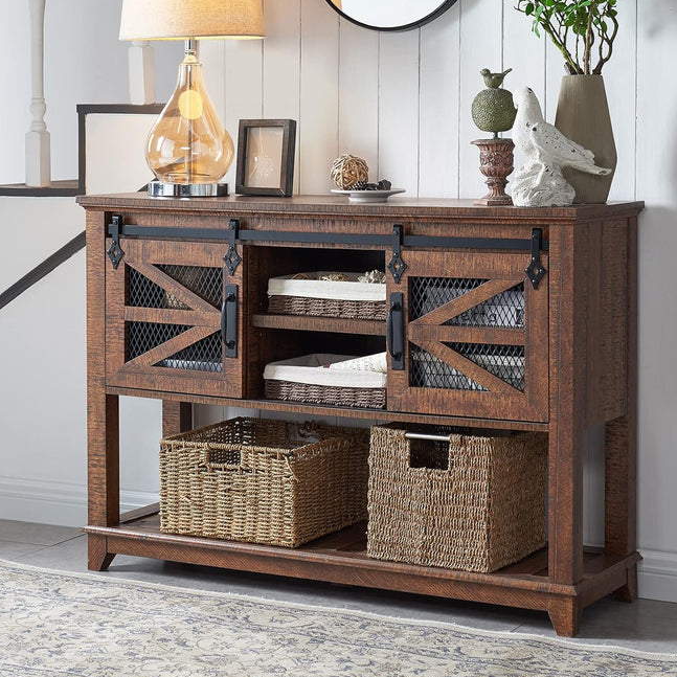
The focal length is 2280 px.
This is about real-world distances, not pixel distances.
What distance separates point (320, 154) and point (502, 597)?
1.50 m

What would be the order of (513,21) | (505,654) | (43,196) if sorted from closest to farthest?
1. (505,654)
2. (513,21)
3. (43,196)

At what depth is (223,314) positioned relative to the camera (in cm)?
530

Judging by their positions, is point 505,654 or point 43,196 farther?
point 43,196

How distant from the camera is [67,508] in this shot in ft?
21.8

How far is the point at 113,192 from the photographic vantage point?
21.2 feet

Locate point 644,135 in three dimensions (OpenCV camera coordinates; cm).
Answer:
(70, -47, 526)

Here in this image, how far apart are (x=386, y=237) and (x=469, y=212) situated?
0.88ft

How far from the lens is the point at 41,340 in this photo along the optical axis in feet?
21.9

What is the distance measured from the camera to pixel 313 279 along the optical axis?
530cm

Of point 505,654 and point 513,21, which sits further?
point 513,21

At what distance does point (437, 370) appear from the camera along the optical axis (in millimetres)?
4973

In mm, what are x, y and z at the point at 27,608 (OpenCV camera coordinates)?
(-695, 604, 5116)

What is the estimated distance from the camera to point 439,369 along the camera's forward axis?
16.3 feet

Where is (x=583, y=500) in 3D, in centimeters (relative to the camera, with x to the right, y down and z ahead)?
(57, 38, 532)

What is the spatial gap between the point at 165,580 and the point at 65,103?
2.83m

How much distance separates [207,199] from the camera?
5440 mm

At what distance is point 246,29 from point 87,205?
0.61 meters

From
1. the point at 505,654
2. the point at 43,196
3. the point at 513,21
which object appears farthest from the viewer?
the point at 43,196

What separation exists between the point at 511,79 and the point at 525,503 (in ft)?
3.39

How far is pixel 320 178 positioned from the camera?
5.96m

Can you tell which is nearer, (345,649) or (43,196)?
(345,649)

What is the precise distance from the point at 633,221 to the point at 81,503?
83.1 inches
